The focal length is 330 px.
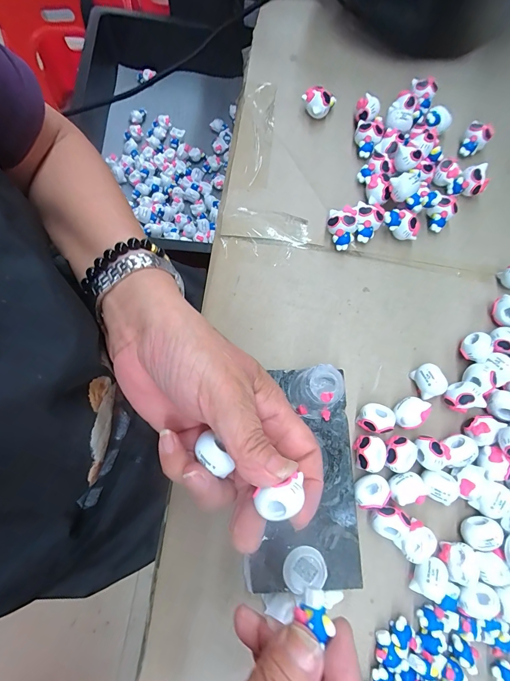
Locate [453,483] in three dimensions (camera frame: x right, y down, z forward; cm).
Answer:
(14.8, 10.7, 23.6)

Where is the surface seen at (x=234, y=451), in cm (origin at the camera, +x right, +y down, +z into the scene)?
(-1.0, 5.6, 15.9)

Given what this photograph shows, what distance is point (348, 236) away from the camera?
28.4 centimetres

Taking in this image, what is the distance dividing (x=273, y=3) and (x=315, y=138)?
17.4 centimetres

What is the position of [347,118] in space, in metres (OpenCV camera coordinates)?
(0.097, -0.229, 0.348)

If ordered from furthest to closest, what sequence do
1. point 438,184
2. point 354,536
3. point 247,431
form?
point 438,184 → point 354,536 → point 247,431

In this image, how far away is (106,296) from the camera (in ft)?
0.661

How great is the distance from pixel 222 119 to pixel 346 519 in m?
0.673

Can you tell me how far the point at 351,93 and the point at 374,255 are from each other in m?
0.187

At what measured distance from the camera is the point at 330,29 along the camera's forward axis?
0.386 meters

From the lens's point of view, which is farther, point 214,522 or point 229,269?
point 229,269

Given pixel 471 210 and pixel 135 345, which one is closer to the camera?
pixel 135 345

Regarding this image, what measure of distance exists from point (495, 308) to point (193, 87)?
66.9 cm

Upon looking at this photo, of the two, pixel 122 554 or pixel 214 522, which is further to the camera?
pixel 122 554

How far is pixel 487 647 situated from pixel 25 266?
38.0 cm

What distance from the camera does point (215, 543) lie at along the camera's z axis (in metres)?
0.230

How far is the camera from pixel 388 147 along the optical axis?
0.316 metres

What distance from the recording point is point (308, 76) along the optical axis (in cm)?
35.7

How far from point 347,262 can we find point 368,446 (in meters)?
0.159

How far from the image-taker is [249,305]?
0.281 m

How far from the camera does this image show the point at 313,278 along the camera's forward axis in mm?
285

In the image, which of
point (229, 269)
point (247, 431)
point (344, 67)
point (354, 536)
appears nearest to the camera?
point (247, 431)

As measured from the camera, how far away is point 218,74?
2.179 ft
